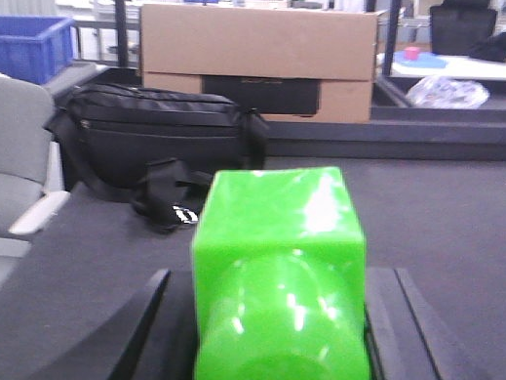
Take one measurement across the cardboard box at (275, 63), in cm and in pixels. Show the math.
True size ≈ 43.9 cm
Endpoints: (142, 59), (373, 67)
Size in pixels = √((373 - 142)² + (67 - 59)²) = 231 px
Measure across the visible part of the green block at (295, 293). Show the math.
True size ≈ 3.0 cm
Endpoints: (196, 296), (363, 292)
Size in pixels = √((363 - 196)² + (296 - 292)²) = 167 px
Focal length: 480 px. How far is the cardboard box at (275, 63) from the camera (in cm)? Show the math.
Distance = focal length · true size / size in pixels = 480 · 43.9 / 231 = 91.2 cm
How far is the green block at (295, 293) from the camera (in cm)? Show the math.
Distance = focal length · true size / size in pixels = 480 · 3.0 / 167 = 8.6 cm
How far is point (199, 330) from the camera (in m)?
0.089
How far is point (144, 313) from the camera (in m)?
0.091
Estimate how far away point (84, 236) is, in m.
0.660
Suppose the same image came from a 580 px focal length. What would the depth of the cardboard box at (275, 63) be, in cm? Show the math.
Distance = focal length · true size / size in pixels = 580 · 43.9 / 231 = 110.2 cm
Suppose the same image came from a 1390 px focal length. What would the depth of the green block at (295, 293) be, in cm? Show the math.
Distance = focal length · true size / size in pixels = 1390 · 3.0 / 167 = 25.0 cm
